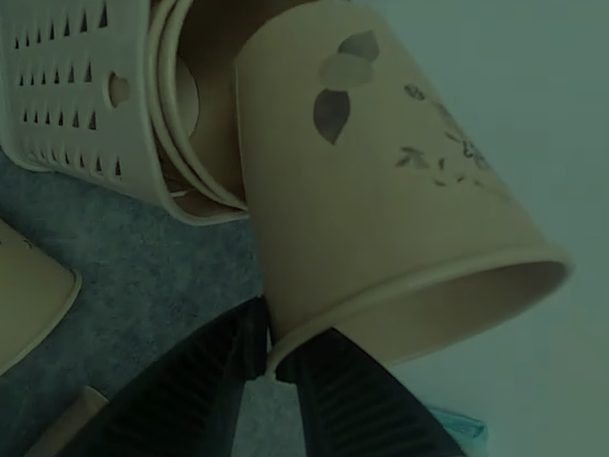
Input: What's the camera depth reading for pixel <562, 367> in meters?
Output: 0.414
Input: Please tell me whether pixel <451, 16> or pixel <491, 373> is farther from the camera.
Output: pixel <491, 373>
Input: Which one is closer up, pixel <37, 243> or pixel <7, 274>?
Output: pixel <7, 274>
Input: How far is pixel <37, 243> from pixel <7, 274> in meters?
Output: 0.079
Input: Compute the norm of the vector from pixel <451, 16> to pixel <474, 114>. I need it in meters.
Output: 0.070
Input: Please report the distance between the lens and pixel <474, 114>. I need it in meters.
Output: 0.375
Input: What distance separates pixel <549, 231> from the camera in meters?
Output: 0.379
